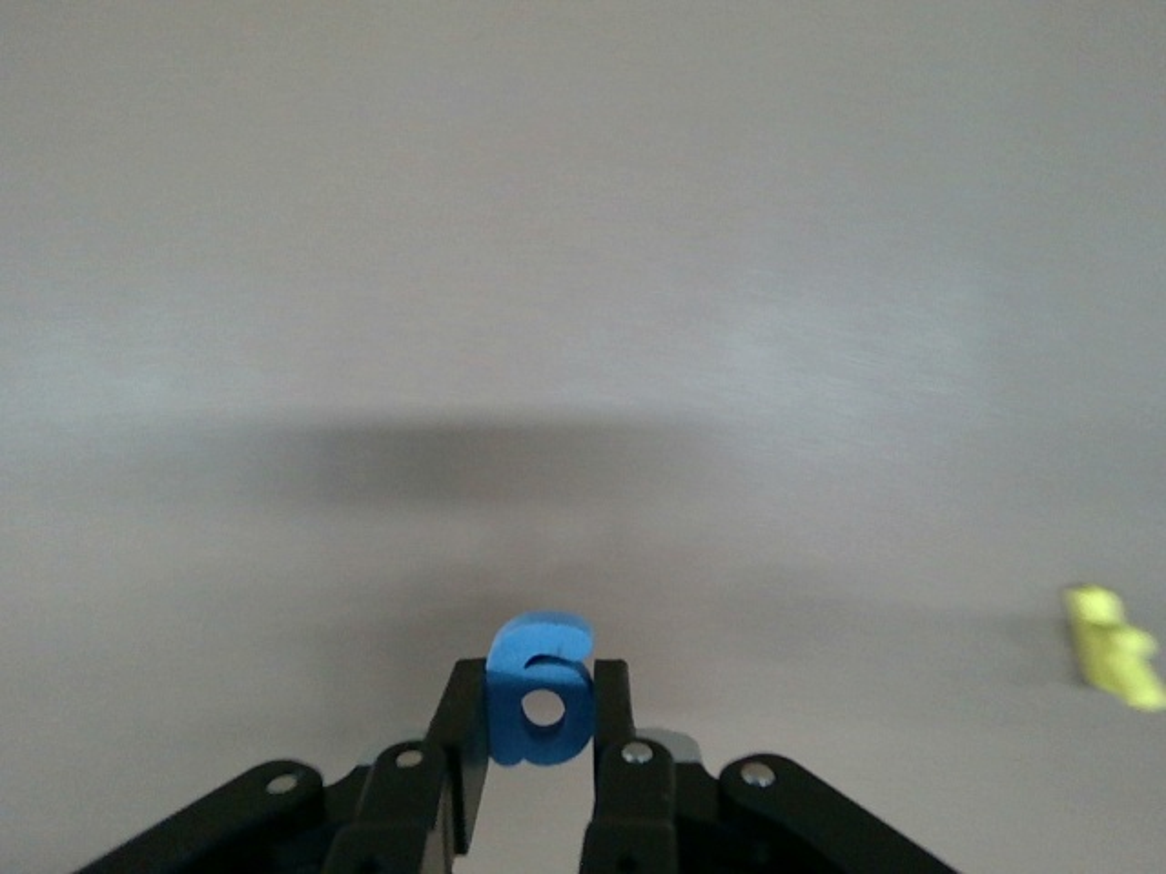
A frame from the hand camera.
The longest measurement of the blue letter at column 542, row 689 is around 33 millimetres.
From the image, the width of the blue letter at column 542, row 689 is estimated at 22 millimetres.
